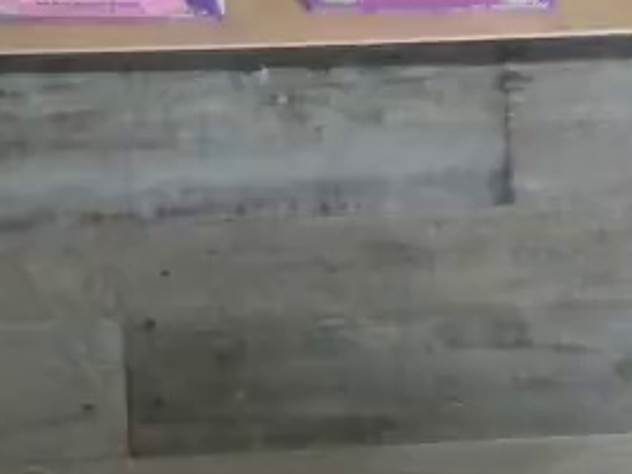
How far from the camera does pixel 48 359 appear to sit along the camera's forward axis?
86.7 centimetres

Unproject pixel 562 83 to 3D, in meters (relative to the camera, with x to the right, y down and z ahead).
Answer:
(0.151, -0.093, 0.878)

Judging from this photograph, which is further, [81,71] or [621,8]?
[81,71]

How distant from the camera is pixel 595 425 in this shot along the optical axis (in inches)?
32.90

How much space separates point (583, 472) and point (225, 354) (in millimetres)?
227

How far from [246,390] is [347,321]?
7.4 cm

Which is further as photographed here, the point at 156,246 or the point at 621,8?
the point at 156,246

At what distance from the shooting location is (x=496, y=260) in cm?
85.9

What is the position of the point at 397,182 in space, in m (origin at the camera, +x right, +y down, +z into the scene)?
(0.050, -0.033, 0.873)

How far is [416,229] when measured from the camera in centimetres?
86.6

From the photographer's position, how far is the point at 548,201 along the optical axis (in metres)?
0.86

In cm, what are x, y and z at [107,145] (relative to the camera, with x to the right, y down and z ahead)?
(-12.8, -5.6, 89.0)

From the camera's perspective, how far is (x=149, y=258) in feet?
2.87

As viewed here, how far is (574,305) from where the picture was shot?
0.85 meters

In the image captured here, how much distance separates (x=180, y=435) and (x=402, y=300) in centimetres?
15.7

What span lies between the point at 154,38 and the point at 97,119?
88 mm

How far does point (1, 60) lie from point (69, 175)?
0.08 metres

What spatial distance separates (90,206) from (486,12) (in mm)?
267

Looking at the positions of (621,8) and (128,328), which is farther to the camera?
(128,328)

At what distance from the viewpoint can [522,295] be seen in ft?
2.80

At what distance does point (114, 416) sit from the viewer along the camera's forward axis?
858 mm
